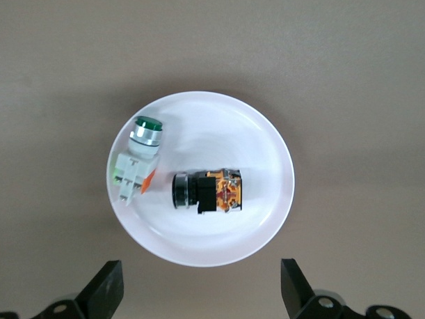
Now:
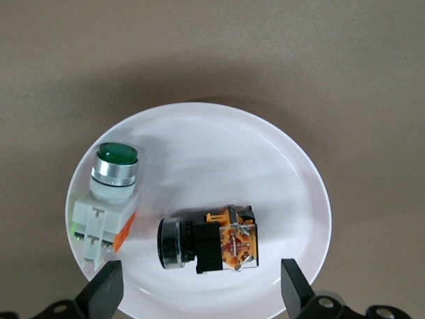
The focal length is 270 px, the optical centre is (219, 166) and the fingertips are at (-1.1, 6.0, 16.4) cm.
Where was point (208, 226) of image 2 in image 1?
[208, 179]
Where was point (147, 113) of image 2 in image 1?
[170, 97]
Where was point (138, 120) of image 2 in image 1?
[163, 102]
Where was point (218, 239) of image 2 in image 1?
[214, 188]
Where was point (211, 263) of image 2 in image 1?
[208, 205]
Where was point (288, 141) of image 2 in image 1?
[267, 124]
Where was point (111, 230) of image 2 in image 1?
[141, 175]
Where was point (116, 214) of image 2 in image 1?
[146, 164]
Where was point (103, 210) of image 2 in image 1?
[138, 161]
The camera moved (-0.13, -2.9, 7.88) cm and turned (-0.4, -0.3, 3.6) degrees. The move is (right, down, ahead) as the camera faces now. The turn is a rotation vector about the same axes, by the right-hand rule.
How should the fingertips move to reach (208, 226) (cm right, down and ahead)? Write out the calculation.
Same point in image 1: (208, 179)
Lens distortion: small
Corrected for the turn = (208, 179) rotated by (0.4, 0.3, -3.6) degrees = (210, 178)
Disparity in y = 178 - 226 = -48 px
Pixels from centre = 178 - 166 = 12 px
Depth = (focal length * move down - pixels from centre * move ahead) / disparity = (270 * (-2.9) - 12 * 7.88) / (-48) = (-783 - 94.56) / (-48) = -877.56 / (-48) = 18.3 cm
Right of the camera = (x - centre x) * depth / focal length = (208 - 219) * 18.3 / 270 = -0.7 cm
Down from the camera = (y - centre y) * depth / focal length = (226 - 166) * 18.3 / 270 = 4.1 cm
From the fingertips = (right, down, depth) - fingertips = (-0.7, 4.1, 18.3) - (-1.1, 6.0, 16.4) = (0.4, -1.9, 1.9) cm
Between the fingers? no
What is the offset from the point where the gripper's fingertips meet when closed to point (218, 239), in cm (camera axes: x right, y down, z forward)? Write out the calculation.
Same point in image 1: (214, 188)
Lens distortion: small
Corrected for the turn = (214, 188) rotated by (0.4, 0.3, -3.6) degrees = (217, 186)
Disparity in y = 186 - 239 = -53 px
Pixels from centre = 186 - 166 = 20 px
Depth = (focal length * move down - pixels from centre * move ahead) / disparity = (270 * (-2.9) - 20 * 7.88) / (-53) = (-783 - 157.6) / (-53) = -940.6 / (-53) = 17.7 cm
Right of the camera = (x - centre x) * depth / focal length = (218 - 219) * 17.7 / 270 = -0.1 cm
Down from the camera = (y - centre y) * depth / focal length = (239 - 166) * 17.7 / 270 = 4.8 cm
From the fingertips = (right, down, depth) - fingertips = (-0.1, 4.8, 17.7) - (-1.1, 6.0, 16.4) = (1.0, -1.2, 1.3) cm
Between the fingers? no
